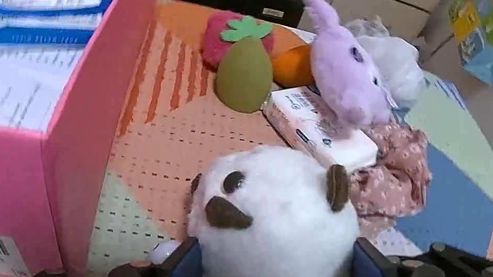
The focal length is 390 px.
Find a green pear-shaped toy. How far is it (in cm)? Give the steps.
Position in the image: (243, 75)
Edges: (236, 110), (254, 37)
Size in pixels = √((254 − 236)² + (110 − 37)²) = 75 px
True size ≈ 5.4 cm
Distance = focal length × true size / size in pixels = 390 × 5.4 / 75 = 28.1 cm
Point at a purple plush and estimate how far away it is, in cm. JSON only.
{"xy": [345, 73], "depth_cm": 23.7}
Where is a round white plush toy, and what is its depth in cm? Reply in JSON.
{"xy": [272, 221], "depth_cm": 13.4}
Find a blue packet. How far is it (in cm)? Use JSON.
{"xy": [24, 16], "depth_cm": 23.8}
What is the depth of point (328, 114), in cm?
27.1
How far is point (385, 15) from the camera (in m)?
1.148
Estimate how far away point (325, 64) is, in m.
0.242
